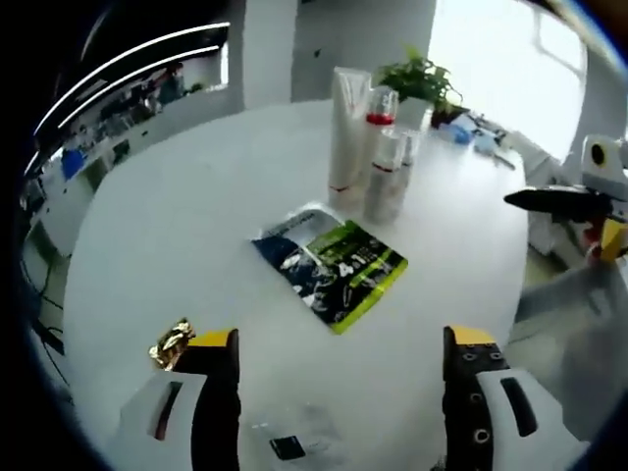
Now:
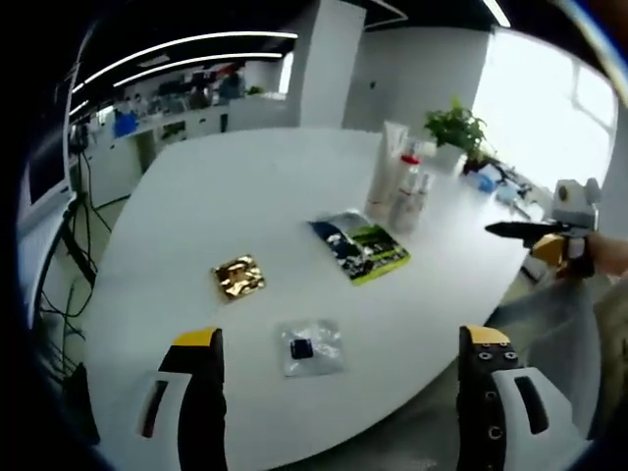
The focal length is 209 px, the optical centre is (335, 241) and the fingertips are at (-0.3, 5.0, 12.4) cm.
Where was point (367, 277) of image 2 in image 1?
[352, 316]
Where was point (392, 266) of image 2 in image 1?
[384, 285]
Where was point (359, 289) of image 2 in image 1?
[343, 338]
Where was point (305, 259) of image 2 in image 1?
[260, 300]
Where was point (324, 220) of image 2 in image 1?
[274, 232]
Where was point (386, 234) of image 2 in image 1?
[364, 232]
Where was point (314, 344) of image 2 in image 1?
[302, 440]
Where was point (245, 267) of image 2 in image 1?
[184, 339]
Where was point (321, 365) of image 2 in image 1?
[317, 462]
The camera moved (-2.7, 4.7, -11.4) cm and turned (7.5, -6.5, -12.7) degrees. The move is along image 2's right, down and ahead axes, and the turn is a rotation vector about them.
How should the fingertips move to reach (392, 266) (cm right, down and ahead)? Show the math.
In image 1: (384, 285)
Lens distortion: small
Corrected for the turn = (384, 285) rotated by (-7.5, 6.5, 12.7) degrees = (397, 330)
Shift in y = 330 - 266 = 64 px
Pixels from centre = 330 - 241 = 89 px
Depth = (focal length × move down - pixels from centre × move ahead) / shift = (209 × 4.7 - 89 × (-11.4)) / 64 = (982.3 - (-1014.6)) / 64 = 1996.9 / 64 = 31.2 cm
Right of the camera ≈ 8.7 cm
Down from the camera ≈ 3.8 cm
From the fingertips = (right, down, depth) - fingertips = (8.7, 3.8, 31.2) - (-0.3, 5.0, 12.4) = (9.0, -1.2, 18.8) cm
Between the fingers? no
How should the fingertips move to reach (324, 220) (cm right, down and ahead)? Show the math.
In image 1: (274, 232)
Lens distortion: small
Corrected for the turn = (274, 232) rotated by (-7.5, 6.5, 12.7) degrees = (299, 249)
Shift in y = 249 - 220 = 29 px
Pixels from centre = 249 - 241 = 8 px
Depth = (focal length × move down - pixels from centre × move ahead) / shift = (209 × 4.7 - 8 × (-11.4)) / 29 = (982.3 - (-91.2)) / 29 = 1073.5 / 29 = 37.0 cm
Right of the camera = (x - centre x) × depth / focal length = (324 - 335) × 37.0 / 209 = -1.9 cm
Down from the camera = (y - centre y) × depth / focal length = (220 - 241) × 37.0 / 209 = -3.7 cm
From the fingertips = (right, down, depth) - fingertips = (-1.9, -3.7, 37.0) - (-0.3, 5.0, 12.4) = (-1.6, -8.7, 24.6) cm
Between the fingers? no
